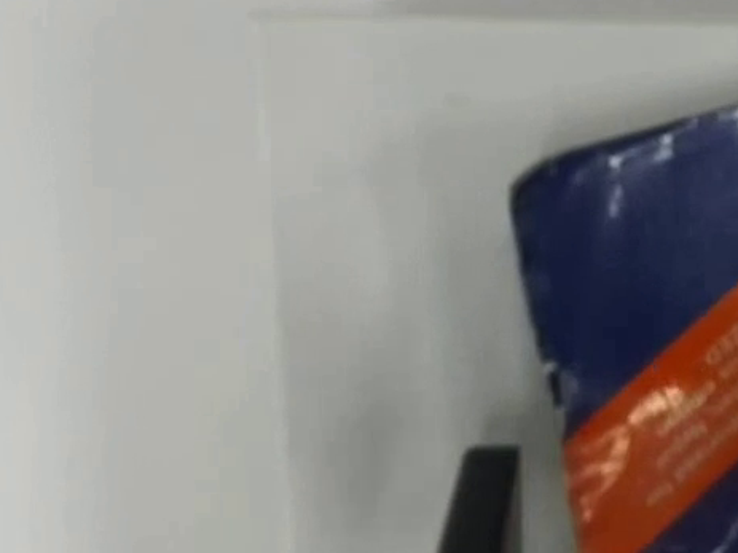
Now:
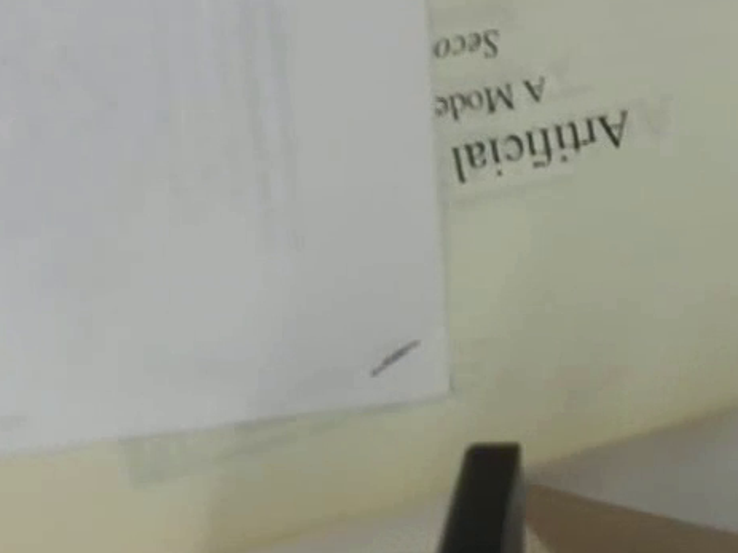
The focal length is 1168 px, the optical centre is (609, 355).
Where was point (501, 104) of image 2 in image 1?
out of view
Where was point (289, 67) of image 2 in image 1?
out of view
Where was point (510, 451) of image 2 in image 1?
on the gripper
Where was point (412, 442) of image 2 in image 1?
out of view
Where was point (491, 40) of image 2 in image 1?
out of view
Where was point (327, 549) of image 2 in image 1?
out of view
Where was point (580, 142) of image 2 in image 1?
out of view
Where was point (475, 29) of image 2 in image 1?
out of view
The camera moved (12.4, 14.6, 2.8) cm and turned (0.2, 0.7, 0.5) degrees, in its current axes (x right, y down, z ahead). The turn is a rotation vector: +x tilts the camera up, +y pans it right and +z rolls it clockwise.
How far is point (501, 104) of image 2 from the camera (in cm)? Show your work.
In image 1: out of view, so can't triangulate
Depth ≈ 22.3 cm
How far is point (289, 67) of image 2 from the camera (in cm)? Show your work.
In image 1: out of view, so can't triangulate
Depth ≈ 20.6 cm
